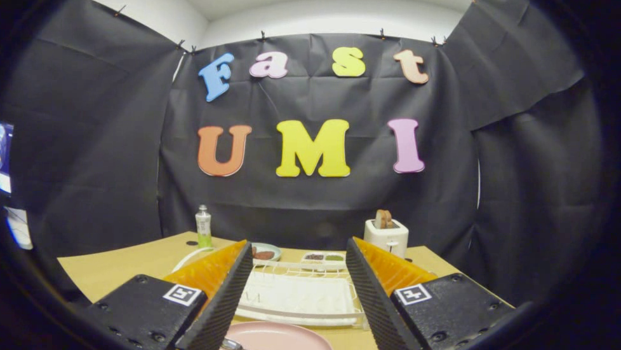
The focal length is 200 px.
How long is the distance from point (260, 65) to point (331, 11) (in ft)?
2.80

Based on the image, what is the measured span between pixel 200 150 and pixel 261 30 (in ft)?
3.41

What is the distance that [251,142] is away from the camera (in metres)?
0.97

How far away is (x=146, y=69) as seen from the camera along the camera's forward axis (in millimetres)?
692

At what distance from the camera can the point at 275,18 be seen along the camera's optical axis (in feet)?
3.71

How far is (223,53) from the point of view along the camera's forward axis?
40.51 inches

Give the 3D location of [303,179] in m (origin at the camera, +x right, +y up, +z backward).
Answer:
(-0.033, -0.025, -0.944)

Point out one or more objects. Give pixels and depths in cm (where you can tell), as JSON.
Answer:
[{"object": "white toaster", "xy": [386, 237], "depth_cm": 56.3}, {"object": "wooden bench", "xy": [105, 271]}, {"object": "green label", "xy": [203, 226], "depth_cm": 66.5}, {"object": "white wire dish rack", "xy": [301, 293]}]

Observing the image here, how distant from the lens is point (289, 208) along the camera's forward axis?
930 millimetres

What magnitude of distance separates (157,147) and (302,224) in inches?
35.60

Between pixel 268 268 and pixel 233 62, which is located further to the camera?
pixel 233 62

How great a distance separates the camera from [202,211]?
0.68m

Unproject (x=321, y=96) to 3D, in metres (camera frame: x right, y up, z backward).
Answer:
(0.060, 0.456, -0.971)

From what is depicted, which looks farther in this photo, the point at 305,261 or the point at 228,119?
the point at 228,119

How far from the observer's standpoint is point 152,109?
0.80 metres

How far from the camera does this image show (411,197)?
910 mm

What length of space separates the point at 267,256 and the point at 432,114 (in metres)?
1.09
